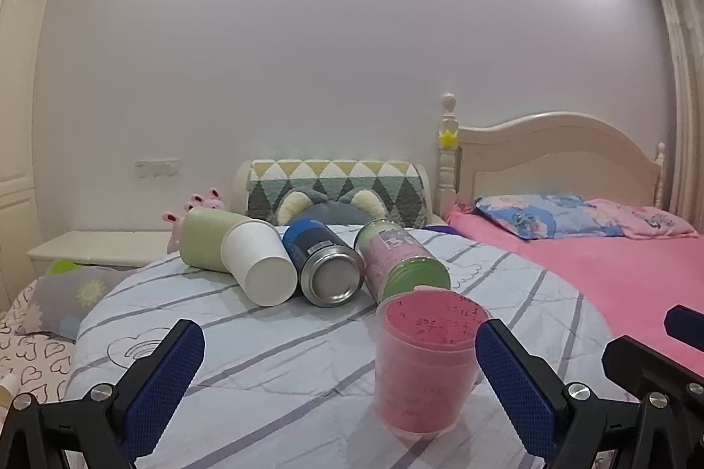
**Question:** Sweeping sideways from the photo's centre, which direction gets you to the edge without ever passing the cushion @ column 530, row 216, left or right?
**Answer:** left

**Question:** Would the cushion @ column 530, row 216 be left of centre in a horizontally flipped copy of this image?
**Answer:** yes

